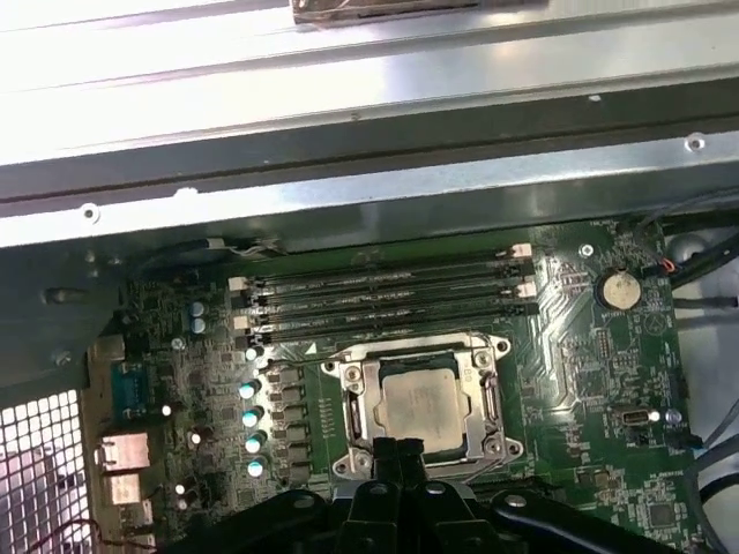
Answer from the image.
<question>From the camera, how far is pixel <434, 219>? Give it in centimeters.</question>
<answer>about 20.2 centimeters</answer>
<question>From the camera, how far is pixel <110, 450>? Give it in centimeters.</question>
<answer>about 22.2 centimeters</answer>
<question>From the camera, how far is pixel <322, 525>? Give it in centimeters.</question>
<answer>about 10.5 centimeters</answer>
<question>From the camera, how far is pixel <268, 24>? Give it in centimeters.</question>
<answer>about 28.1 centimeters</answer>
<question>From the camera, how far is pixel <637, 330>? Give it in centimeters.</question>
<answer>about 24.8 centimeters</answer>
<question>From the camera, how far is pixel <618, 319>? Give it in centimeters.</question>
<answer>about 24.8 centimeters</answer>
